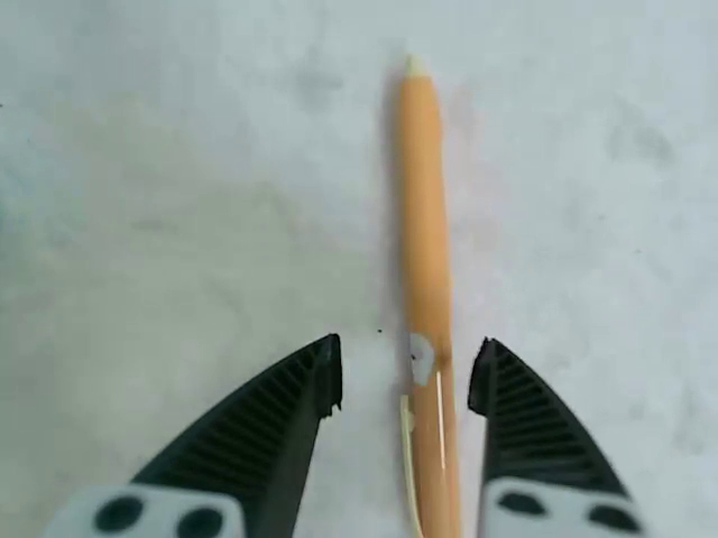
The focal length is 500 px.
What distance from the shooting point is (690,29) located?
0.451 ft

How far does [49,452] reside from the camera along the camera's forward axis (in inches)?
6.04

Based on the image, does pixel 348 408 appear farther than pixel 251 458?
Yes

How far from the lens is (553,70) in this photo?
0.14 meters

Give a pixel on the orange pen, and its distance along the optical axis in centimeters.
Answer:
(424, 223), 13.6 centimeters

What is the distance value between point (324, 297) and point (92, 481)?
91mm

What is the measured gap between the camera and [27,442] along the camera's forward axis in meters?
0.15

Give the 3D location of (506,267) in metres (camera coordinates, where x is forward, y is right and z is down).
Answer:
(0.146, 0.039, -0.001)

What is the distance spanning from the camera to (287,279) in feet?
0.48

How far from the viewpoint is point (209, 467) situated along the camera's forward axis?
84mm

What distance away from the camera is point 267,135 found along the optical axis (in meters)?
0.14

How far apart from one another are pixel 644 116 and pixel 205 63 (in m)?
0.12

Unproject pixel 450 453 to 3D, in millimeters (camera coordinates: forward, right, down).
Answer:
(145, 23, 53)

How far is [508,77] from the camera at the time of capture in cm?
13.9

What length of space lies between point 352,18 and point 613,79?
0.07 m

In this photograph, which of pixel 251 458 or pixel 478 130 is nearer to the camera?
pixel 251 458

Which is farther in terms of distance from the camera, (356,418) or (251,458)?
(356,418)

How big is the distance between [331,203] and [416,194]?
0.081 feet
